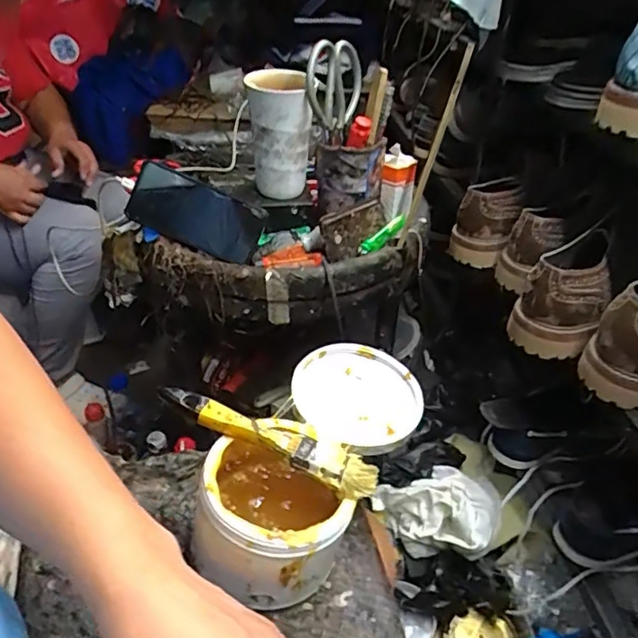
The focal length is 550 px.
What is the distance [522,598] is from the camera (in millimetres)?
715

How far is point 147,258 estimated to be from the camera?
702 mm

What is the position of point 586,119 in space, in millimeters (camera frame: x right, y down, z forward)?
(276, -205, 571)

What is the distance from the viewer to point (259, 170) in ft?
2.298

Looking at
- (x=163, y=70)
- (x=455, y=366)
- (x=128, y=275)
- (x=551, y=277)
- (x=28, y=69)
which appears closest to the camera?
(x=551, y=277)

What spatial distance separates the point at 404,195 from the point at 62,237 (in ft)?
2.148

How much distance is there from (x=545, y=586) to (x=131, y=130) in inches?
50.98

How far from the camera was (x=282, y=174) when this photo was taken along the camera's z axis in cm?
68.9

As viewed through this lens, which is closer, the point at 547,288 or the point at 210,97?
the point at 547,288

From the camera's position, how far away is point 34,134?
1.198 meters

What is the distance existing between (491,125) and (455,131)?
0.134m

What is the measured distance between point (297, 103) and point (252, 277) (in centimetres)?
21.3

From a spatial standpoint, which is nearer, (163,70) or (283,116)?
(283,116)

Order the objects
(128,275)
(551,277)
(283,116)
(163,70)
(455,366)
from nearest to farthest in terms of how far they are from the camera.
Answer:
(551,277) → (283,116) → (128,275) → (455,366) → (163,70)

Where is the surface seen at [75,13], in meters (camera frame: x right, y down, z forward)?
(-0.599, -0.753, 1.365)

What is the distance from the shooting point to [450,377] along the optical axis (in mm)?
1035

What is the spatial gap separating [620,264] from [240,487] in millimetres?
427

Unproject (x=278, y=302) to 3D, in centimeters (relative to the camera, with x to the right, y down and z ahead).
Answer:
(-4.7, -1.9, 64.4)

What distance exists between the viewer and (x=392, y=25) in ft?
4.023

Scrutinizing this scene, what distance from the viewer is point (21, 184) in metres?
0.974

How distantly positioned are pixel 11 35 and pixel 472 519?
1.238 m

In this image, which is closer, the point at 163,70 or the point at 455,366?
the point at 455,366

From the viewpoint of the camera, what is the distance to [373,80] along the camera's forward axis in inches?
27.37
